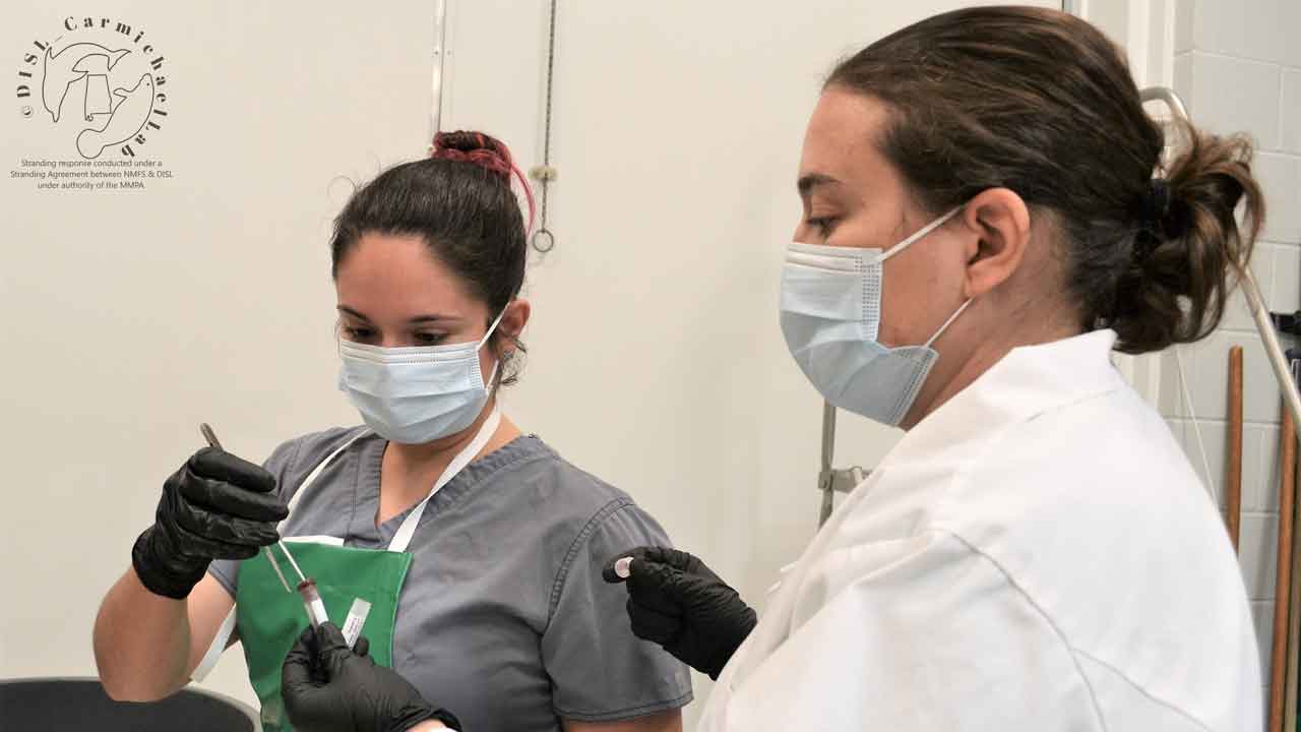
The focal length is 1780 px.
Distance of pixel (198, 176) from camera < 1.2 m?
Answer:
No.
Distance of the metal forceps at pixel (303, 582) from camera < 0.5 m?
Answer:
No.
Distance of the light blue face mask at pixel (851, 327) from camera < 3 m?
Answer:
Yes.
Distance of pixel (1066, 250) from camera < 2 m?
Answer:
Yes.
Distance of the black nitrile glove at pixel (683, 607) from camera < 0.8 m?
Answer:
No.
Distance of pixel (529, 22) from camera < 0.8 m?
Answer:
No.
